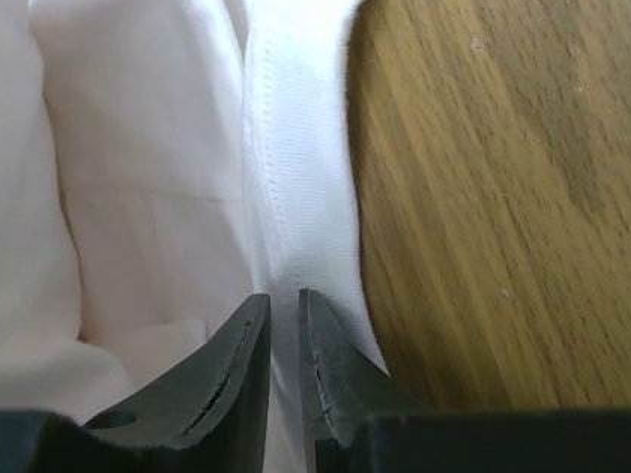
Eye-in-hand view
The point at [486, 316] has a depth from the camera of 4.6 inches.
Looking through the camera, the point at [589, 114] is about 3.7 inches away.
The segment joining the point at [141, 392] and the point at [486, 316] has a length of 2.6 inches.
